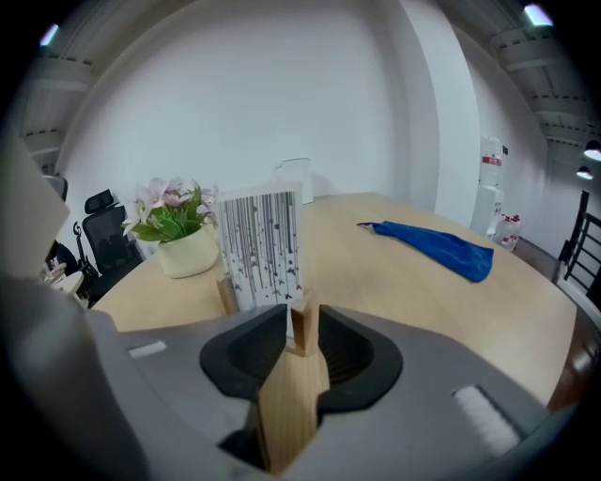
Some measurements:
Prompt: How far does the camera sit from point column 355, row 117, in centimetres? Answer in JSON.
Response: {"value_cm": 66.1}

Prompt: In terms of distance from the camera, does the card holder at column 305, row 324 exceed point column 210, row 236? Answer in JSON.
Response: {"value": false}

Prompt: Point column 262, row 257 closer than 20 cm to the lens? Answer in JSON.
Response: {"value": true}

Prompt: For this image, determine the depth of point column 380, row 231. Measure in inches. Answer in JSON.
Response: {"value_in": 12.2}

